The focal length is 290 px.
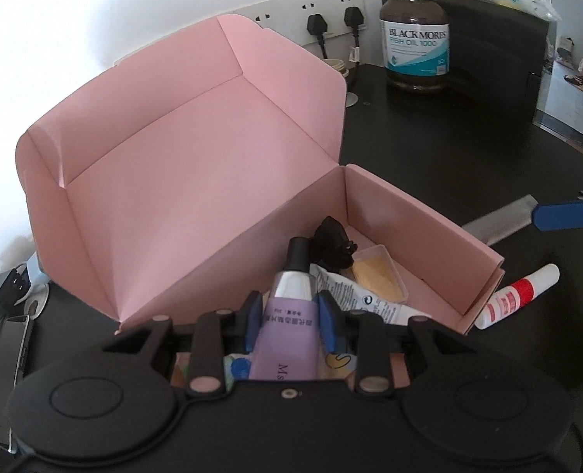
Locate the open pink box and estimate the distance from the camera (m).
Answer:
[196, 195], 0.166 m

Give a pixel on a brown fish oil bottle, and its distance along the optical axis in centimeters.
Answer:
[414,37], 28.1 centimeters

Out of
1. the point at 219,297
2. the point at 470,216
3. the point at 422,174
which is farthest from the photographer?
the point at 422,174

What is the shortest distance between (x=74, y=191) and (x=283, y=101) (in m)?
0.165

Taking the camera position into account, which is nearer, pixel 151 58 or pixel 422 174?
pixel 151 58

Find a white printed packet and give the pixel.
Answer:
(350, 293)

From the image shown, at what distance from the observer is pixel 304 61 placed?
0.150 metres

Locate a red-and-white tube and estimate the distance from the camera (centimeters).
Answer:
[519, 295], 13.8 centimeters

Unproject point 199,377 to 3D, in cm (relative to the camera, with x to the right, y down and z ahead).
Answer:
(-2.2, 3.4, 6.2)

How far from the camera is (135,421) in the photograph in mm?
42

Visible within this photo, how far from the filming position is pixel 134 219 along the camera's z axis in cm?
15.9

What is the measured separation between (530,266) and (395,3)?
347mm

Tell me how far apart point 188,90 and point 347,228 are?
16.6 centimetres

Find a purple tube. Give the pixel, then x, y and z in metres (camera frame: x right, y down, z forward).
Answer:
(288,327), at (-0.001, 0.043, 0.132)

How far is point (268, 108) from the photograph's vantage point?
198mm

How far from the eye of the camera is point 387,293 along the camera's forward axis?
16.6 centimetres

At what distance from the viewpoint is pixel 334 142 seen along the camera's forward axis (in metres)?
0.171

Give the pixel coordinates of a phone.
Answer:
(11,350)

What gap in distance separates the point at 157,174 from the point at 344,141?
0.671 feet

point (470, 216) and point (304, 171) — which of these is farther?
point (470, 216)

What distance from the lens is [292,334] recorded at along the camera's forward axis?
0.130 meters

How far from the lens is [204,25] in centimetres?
18.3

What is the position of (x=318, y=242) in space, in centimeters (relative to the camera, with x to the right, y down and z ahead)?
(1.7, 0.4, 18.5)
